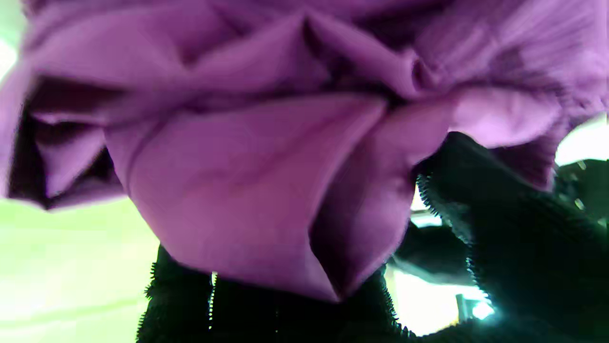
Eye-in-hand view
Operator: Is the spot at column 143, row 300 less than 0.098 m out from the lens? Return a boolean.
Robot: False
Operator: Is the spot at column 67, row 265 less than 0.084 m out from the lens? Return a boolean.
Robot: False
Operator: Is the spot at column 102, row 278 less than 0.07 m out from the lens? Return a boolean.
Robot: False
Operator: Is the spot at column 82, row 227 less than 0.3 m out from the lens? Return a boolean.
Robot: True
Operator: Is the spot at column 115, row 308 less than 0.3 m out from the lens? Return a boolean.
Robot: True
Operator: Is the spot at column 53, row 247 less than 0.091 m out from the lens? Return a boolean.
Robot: False
